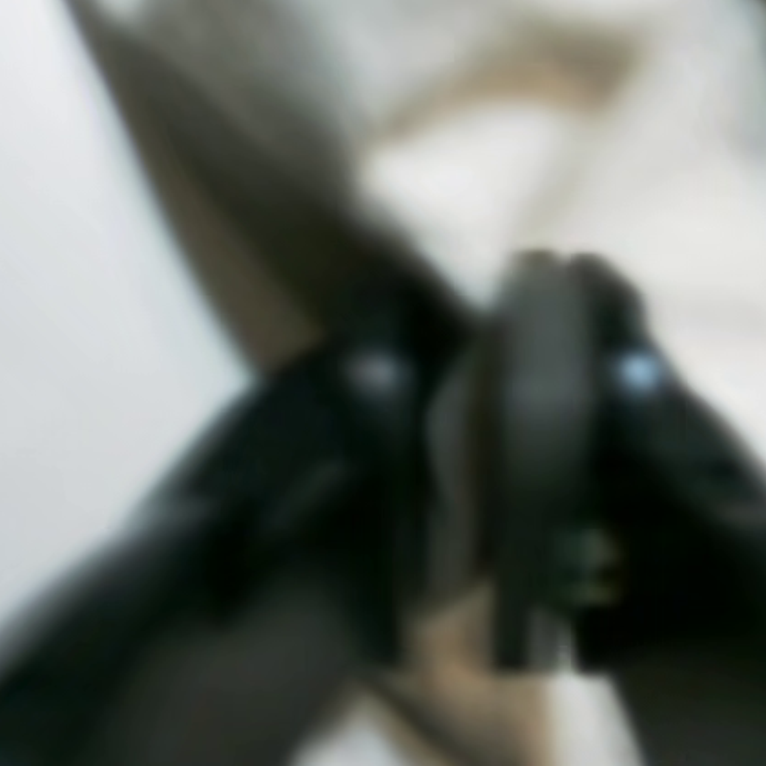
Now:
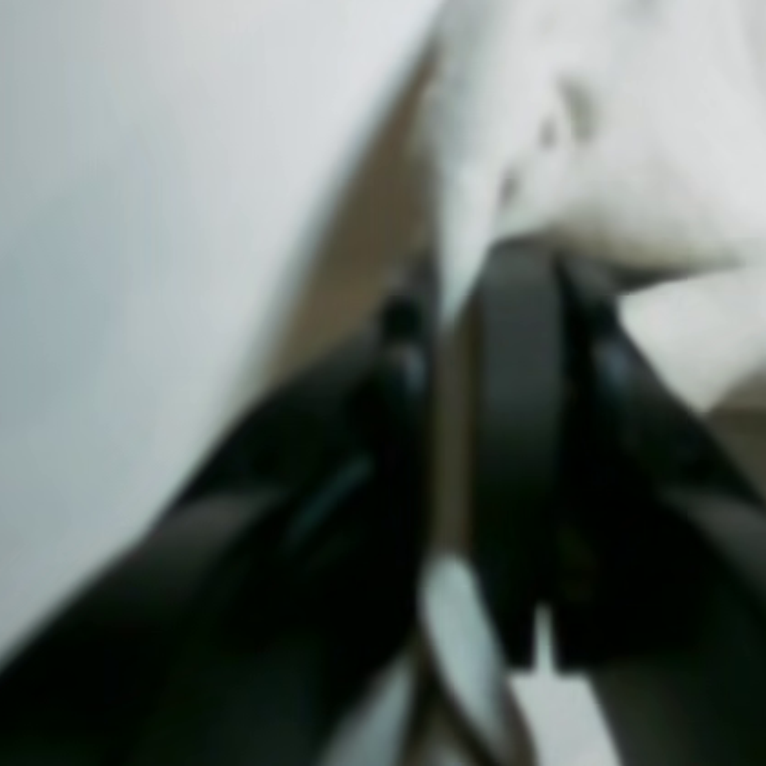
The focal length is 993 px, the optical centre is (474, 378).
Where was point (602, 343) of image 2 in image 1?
on the gripper
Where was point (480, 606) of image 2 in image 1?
moved
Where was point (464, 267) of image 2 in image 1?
moved
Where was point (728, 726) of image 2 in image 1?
on the gripper
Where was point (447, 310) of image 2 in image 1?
moved
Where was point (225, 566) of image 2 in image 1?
on the gripper
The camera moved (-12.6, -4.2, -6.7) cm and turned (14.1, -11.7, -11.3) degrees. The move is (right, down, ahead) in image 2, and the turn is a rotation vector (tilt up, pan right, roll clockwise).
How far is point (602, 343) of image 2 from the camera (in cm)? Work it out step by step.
Match in image 1: it moves with the camera, so can't triangulate
Estimated depth ≈ 10.0 cm
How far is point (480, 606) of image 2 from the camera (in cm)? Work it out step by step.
Match in image 1: it moved, so can't triangulate
Estimated depth ≈ 10.1 cm
